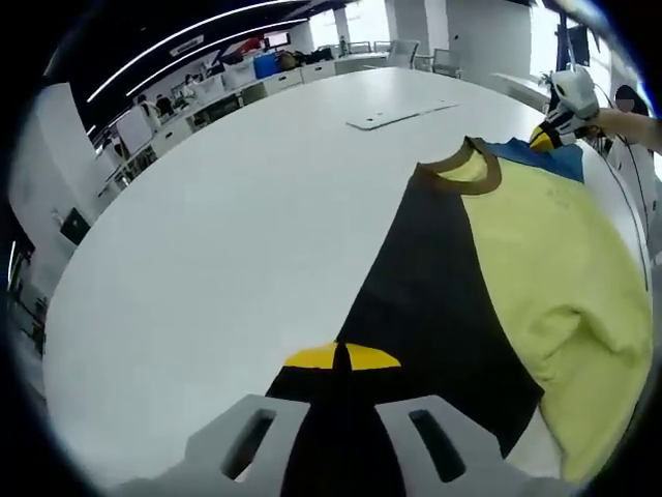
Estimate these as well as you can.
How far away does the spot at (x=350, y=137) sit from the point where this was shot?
11.2 in
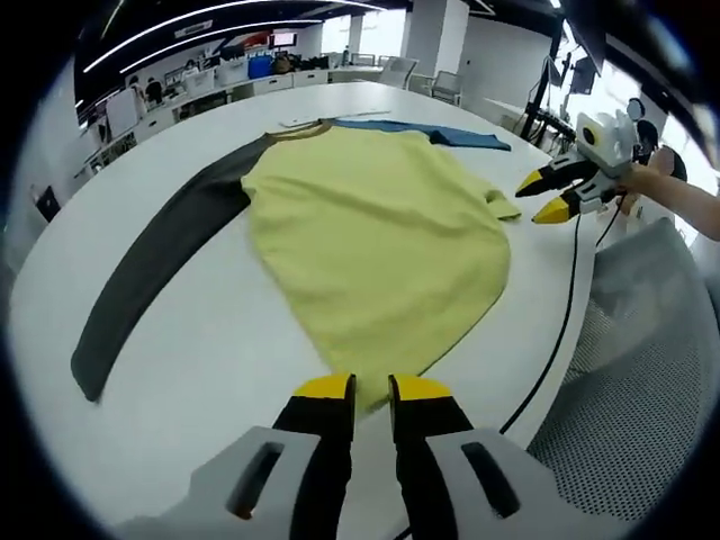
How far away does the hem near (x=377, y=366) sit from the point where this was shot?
5.4 in
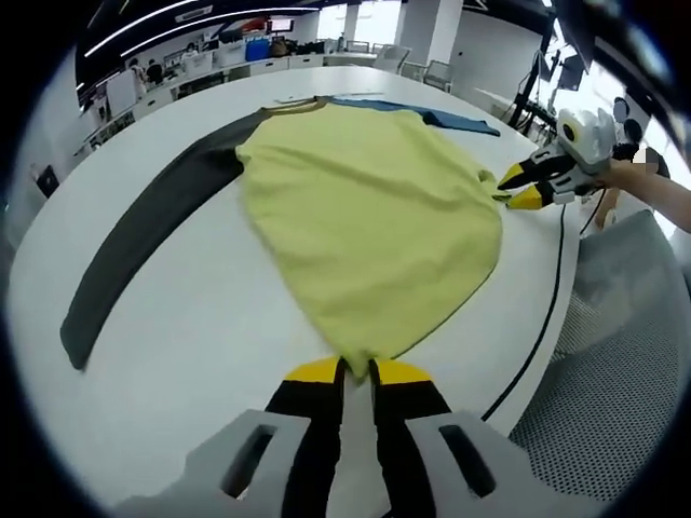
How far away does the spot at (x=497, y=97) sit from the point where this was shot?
60.5 in
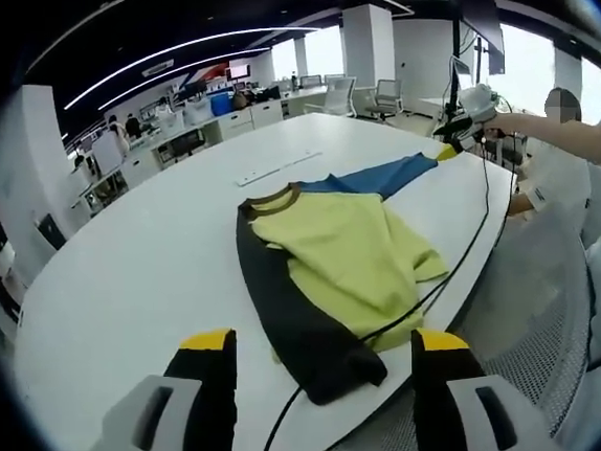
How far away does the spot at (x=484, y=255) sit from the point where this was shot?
11.3 in
